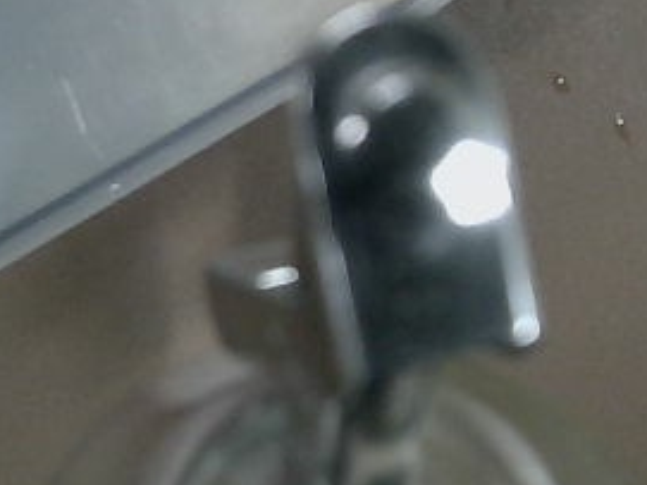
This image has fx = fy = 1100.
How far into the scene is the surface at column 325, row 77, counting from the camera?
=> 13.4 centimeters
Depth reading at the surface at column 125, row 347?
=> 23.7 centimeters
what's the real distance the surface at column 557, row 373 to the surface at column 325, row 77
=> 16.7 centimeters
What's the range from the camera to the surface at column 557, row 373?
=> 28.2 centimeters
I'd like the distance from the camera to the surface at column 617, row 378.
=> 28.9 centimeters
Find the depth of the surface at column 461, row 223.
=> 14.4 centimeters
